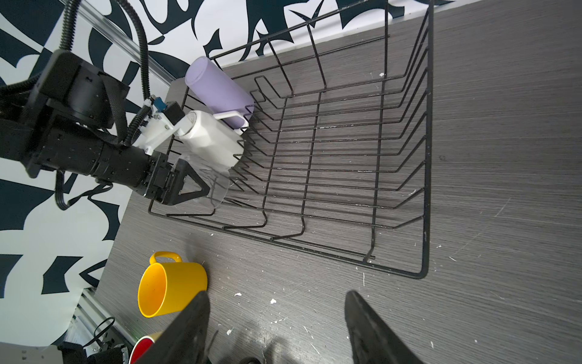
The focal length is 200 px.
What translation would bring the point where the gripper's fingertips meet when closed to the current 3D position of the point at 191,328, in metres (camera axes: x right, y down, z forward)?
(-0.030, -0.006, -0.028)

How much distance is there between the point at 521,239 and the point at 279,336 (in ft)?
1.11

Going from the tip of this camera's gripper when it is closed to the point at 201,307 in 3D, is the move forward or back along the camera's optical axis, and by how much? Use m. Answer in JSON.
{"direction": "back", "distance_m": 0.020}

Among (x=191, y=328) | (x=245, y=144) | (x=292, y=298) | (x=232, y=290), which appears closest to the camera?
(x=191, y=328)

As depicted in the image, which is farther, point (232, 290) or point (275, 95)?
point (275, 95)

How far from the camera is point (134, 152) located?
28.8 centimetres

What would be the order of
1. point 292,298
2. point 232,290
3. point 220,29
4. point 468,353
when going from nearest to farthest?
point 468,353 < point 292,298 < point 232,290 < point 220,29

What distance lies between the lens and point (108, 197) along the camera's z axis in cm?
64.4

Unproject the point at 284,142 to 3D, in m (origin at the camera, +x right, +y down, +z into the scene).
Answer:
(0.009, -0.077, 0.407)

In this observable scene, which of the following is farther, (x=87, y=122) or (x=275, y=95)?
(x=275, y=95)

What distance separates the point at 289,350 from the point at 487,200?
1.103 feet

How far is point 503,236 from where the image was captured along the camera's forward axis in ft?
0.79

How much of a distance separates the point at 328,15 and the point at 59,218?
0.79 metres

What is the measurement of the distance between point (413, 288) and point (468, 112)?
0.801ft

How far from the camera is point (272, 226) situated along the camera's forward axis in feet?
1.25

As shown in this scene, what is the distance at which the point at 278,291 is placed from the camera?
0.35m

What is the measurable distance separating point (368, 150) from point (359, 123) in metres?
0.05

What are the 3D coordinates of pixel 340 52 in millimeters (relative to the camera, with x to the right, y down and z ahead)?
(127, -256, 427)

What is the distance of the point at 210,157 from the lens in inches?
14.93

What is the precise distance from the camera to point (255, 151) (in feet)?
1.45

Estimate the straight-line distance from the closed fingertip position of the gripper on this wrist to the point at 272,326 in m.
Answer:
0.29

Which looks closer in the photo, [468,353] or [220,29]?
[468,353]

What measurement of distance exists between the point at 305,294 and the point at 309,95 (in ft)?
1.17

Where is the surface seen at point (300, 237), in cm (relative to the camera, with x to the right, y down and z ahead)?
(3.5, 8.7, 35.1)

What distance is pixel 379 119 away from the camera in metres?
0.34

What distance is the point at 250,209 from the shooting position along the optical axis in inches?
16.19

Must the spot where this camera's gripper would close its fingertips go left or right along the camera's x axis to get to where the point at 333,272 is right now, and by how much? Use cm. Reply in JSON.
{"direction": "right", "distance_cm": 8.2}
